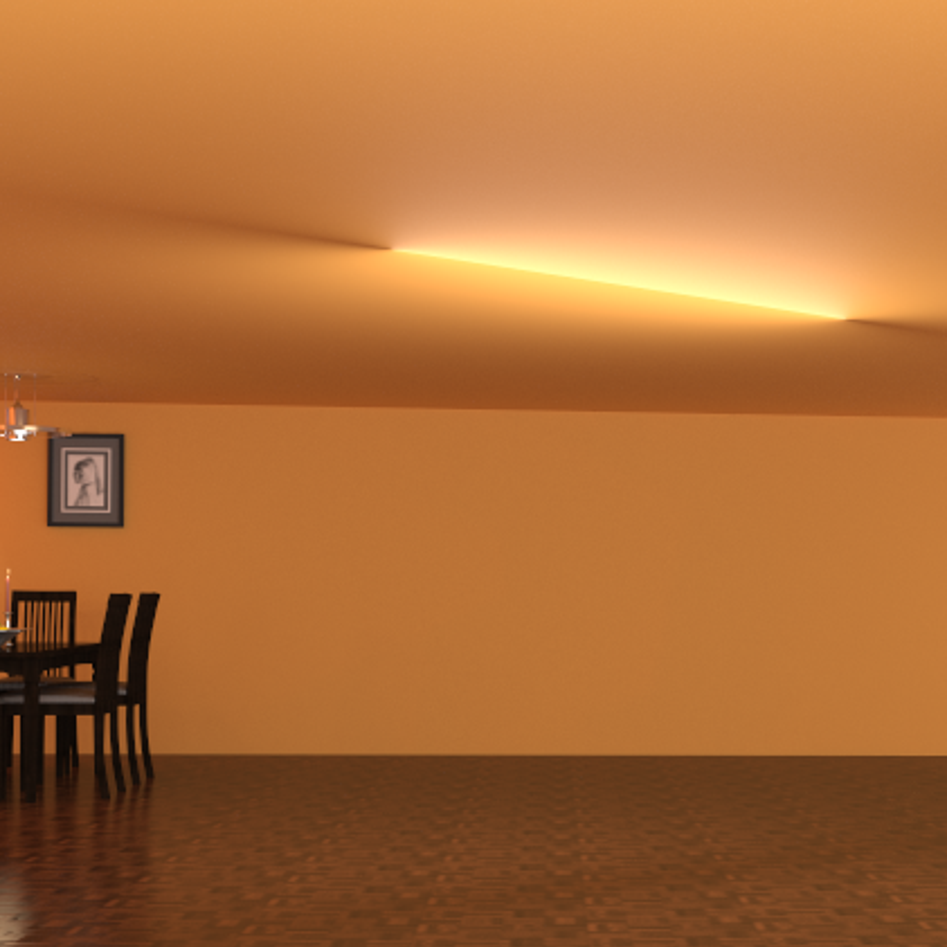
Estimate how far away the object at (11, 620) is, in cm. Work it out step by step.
Edges: (11, 569), (13, 642)
Real size ≈ 30.7 cm
Apparent size = sqrt((13 - 11)^2 + (642 - 569)^2) = 73 px
Focal length ≈ 1990 px
Depth = focal length * real size / apparent size = 1990 * 30.7 / 73 = 836.9 cm
